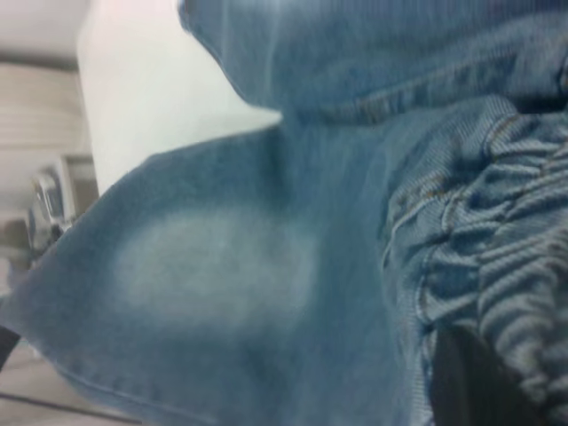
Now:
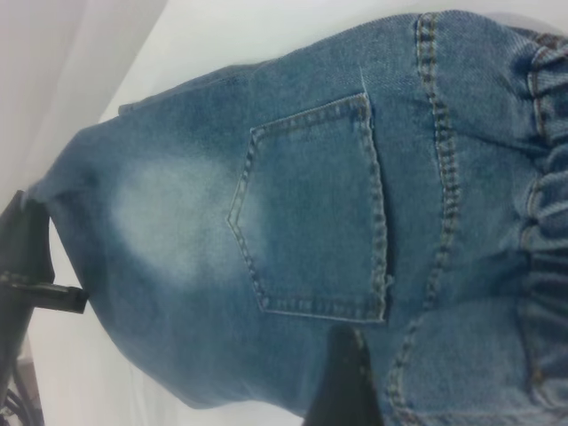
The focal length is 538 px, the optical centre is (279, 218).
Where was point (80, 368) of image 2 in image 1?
[136, 125]
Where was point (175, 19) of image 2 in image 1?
out of view
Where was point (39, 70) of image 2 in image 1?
out of view
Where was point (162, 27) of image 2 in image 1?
out of view
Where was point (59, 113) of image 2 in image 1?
out of view
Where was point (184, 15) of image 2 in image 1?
out of view
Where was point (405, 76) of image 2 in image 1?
out of view
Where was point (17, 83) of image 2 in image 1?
out of view
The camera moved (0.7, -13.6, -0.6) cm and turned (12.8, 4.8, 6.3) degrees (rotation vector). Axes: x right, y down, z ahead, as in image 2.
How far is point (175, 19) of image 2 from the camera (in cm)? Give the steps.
Same point in image 1: out of view, so can't triangulate
Depth by eye ≈ 44.5 cm
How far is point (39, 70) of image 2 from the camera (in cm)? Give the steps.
Same point in image 1: out of view, so can't triangulate
Depth by eye ≈ 60.4 cm
